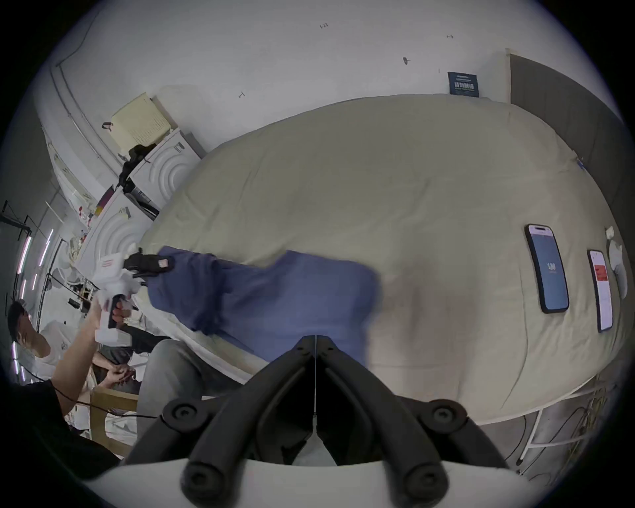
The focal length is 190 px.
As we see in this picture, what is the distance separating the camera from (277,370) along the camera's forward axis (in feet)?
0.218

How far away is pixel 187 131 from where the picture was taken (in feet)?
3.677

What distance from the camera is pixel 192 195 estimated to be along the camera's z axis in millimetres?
716

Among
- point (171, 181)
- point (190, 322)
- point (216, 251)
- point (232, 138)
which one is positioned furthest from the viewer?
point (232, 138)

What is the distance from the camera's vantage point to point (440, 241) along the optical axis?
239 mm

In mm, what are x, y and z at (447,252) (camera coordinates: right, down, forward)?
(186, -3, 228)

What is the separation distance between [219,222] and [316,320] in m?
0.410

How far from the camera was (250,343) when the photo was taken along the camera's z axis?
0.260 m

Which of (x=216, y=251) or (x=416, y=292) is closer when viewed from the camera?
(x=416, y=292)

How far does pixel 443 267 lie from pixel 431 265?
17 millimetres

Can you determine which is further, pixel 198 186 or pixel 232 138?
pixel 232 138

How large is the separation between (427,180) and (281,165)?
0.406 meters

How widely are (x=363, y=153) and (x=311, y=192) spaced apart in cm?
17.3

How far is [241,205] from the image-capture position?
0.477 m

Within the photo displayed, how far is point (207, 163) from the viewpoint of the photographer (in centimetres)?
95.5

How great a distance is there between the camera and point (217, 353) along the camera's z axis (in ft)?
0.980

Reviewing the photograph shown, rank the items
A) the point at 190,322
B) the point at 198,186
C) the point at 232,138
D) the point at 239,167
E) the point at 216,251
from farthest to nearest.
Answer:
the point at 232,138
the point at 198,186
the point at 239,167
the point at 216,251
the point at 190,322

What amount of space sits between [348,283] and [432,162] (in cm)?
32.1

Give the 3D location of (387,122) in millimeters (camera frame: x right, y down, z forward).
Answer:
(226, -426, 482)

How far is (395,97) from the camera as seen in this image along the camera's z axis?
0.663m

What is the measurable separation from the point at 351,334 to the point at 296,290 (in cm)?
10.2

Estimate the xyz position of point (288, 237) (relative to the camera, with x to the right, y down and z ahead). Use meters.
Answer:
(-0.055, -0.031, 0.347)

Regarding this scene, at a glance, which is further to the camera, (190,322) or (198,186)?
(198,186)
